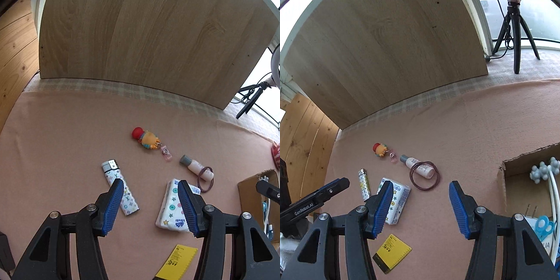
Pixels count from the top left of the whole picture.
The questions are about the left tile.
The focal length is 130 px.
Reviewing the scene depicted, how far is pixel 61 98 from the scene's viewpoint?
0.227 meters

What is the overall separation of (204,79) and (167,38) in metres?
0.147

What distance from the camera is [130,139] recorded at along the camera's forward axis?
22.6cm

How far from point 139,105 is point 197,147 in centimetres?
15.1

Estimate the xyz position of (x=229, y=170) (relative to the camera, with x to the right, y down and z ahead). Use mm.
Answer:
(213, 72, 257)

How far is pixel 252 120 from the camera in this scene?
446mm

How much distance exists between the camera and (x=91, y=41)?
0.201m

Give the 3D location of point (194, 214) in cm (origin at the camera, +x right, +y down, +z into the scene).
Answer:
(3.3, 4.6, 6.7)

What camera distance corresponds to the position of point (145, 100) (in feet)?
0.922

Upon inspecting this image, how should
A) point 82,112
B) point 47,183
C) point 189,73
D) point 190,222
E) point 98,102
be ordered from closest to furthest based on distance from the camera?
1. point 190,222
2. point 47,183
3. point 82,112
4. point 98,102
5. point 189,73

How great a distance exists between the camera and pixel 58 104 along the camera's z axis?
0.219 meters

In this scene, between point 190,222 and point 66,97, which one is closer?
point 190,222

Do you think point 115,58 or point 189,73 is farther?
point 189,73

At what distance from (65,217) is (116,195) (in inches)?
1.73

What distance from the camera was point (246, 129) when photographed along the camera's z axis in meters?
0.367

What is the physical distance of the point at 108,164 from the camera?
185 mm

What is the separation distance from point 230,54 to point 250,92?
0.220 m
